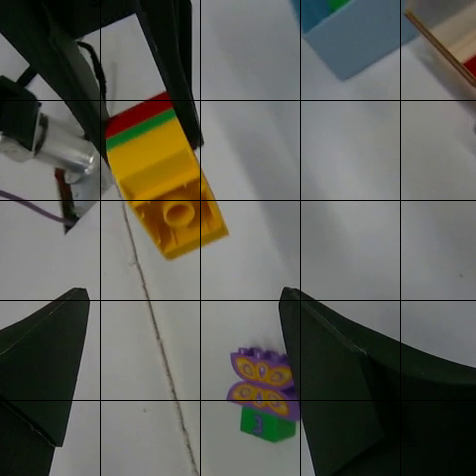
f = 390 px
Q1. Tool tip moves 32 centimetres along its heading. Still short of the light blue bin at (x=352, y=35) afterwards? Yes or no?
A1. No.

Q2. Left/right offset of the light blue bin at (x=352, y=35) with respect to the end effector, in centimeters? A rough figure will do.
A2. 12 centimetres right.

